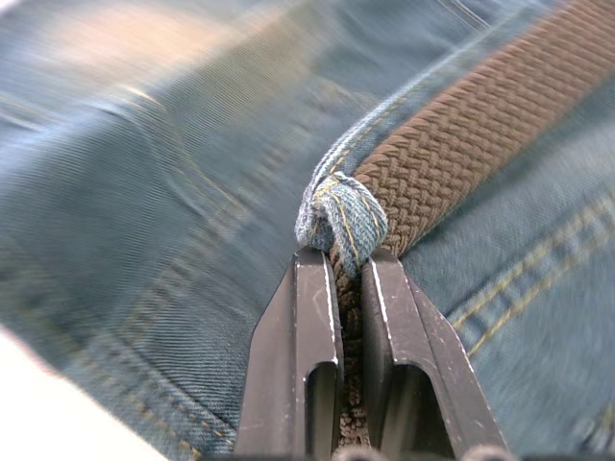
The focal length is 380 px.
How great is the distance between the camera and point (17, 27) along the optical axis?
8.65 inches

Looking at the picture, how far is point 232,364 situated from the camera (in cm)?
10.5

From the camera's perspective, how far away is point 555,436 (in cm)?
9.2

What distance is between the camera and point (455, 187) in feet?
0.34

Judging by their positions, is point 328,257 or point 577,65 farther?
point 577,65

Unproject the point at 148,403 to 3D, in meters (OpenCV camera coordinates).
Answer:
(-0.043, 0.047, 0.102)

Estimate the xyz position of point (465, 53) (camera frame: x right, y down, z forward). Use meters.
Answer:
(0.056, -0.063, 0.133)

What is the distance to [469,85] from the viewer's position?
118 millimetres

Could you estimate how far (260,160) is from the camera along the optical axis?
0.16 m

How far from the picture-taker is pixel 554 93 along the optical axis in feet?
0.41

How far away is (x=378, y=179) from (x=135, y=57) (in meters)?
0.17

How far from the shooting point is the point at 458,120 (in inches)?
4.37

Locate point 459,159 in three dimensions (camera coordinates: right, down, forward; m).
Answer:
(0.043, -0.020, 0.107)

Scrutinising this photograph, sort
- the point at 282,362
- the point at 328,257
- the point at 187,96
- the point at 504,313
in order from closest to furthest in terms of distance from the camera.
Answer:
the point at 282,362 → the point at 328,257 → the point at 504,313 → the point at 187,96

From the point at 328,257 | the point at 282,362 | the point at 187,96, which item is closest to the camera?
the point at 282,362

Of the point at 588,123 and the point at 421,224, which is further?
the point at 588,123

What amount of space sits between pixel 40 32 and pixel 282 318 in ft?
0.81

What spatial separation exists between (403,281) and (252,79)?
0.15 meters

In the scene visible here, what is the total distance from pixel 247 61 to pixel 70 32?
0.11m

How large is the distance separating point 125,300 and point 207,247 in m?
0.03

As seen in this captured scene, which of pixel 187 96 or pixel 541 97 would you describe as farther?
pixel 187 96

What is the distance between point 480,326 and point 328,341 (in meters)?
0.06

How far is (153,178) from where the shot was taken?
150 mm
